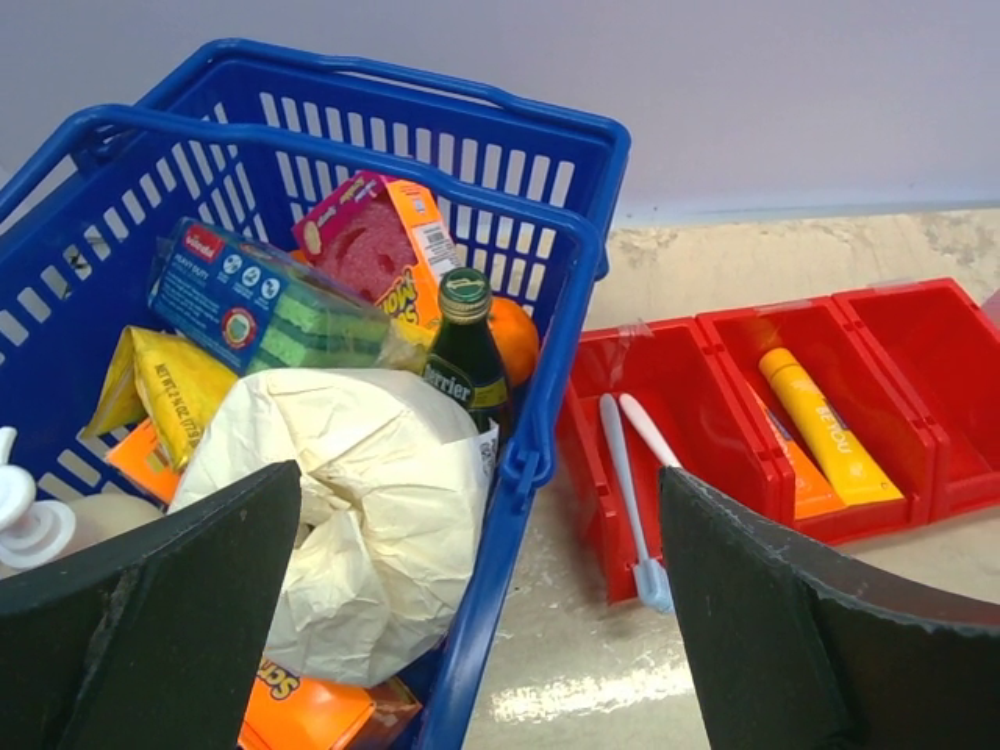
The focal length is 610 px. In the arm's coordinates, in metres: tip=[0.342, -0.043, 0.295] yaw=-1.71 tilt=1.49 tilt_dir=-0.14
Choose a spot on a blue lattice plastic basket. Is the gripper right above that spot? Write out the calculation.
Blue lattice plastic basket: at (532, 172)
Going straight down, the gripper lands at: (474, 590)
Offset right in the picture ≈ 0.028 m
Offset up in the picture ≈ 0.287 m
Picture right, in the arm's axes = (cos(yaw), sin(yaw)) = (cos(-1.71), sin(-1.71)) = (-0.139, -0.990)
Picture up, in the arm's axes = (-sin(yaw), cos(yaw)) = (0.990, -0.139)
Move = offset right × picture right + offset up × picture up = 0.028 × (-0.139, -0.990) + 0.287 × (0.990, -0.139) = (0.280, -0.068) m
Goal = tip + move = (0.342, -0.043) + (0.280, -0.068) = (0.622, -0.111) m
Length of the move = √(0.280² + (-0.068)²) = 0.288 m
Lined up (within 0.02 m)? 0.288 ≥ 0.02, so no
